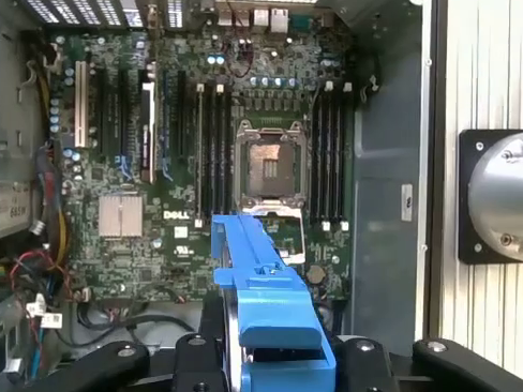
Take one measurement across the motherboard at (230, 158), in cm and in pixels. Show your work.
Physical span ≈ 30.7 cm
Edges: (61, 160), (350, 158)
Apparent span = √((350 − 61)² + (160 − 158)²) = 289 px
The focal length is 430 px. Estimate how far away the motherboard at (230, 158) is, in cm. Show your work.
Depth = focal length × physical span ÷ apparent span = 430 × 30.7 ÷ 289 = 45.7 cm
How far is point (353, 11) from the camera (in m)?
0.385
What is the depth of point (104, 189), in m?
0.447
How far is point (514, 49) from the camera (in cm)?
50.4
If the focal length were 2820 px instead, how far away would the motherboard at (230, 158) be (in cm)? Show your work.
Depth = focal length × physical span ÷ apparent span = 2820 × 30.7 ÷ 289 = 299.6 cm
